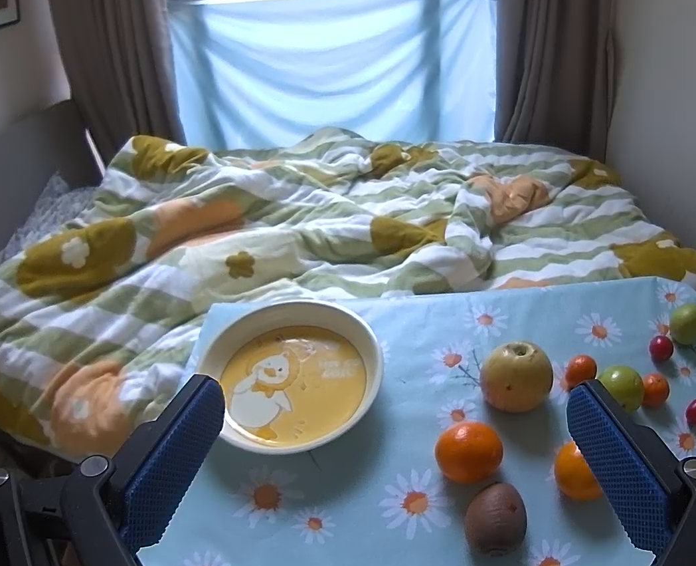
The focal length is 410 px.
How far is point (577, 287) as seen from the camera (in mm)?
497

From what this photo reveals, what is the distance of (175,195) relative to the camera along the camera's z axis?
1021 millimetres

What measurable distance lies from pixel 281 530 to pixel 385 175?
1089 mm

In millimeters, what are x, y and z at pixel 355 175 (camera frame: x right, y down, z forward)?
(20, -324, 1217)

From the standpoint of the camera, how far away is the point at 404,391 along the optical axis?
41.2 cm

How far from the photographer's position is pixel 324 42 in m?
1.388

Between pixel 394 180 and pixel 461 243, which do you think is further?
pixel 394 180

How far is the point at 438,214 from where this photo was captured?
39.31 inches

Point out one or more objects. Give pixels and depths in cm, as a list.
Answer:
- big yellow pear (516,376): 34.4 cm
- brown kiwi (494,519): 25.9 cm
- yellow duck plate (293,325): 49.1 cm
- light blue daisy cloth (333,561): 28.1 cm

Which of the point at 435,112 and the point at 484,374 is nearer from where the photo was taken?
the point at 484,374

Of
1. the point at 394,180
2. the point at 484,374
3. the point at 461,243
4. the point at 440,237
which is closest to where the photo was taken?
the point at 484,374

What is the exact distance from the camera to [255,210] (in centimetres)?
103.9

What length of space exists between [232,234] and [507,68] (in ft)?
3.729

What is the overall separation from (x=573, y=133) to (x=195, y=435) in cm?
170.4

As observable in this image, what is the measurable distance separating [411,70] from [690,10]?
3.496ft

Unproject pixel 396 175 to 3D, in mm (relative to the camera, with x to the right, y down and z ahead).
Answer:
(143, -324, 1208)

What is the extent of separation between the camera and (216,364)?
441 millimetres

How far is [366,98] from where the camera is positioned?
1.517m
